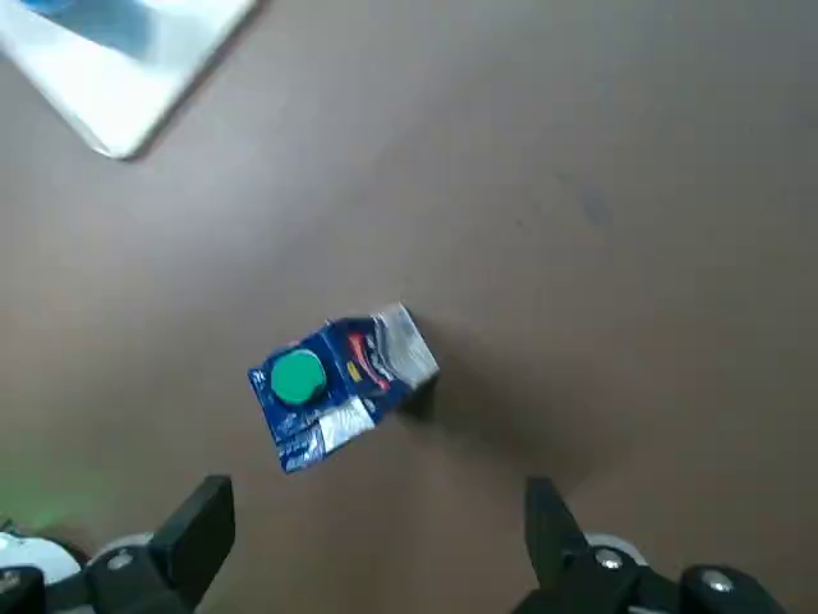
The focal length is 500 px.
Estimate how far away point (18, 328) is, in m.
0.568
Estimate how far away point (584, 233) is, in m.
0.456
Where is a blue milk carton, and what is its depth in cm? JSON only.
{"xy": [339, 384], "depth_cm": 30.8}
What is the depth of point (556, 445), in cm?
47.3
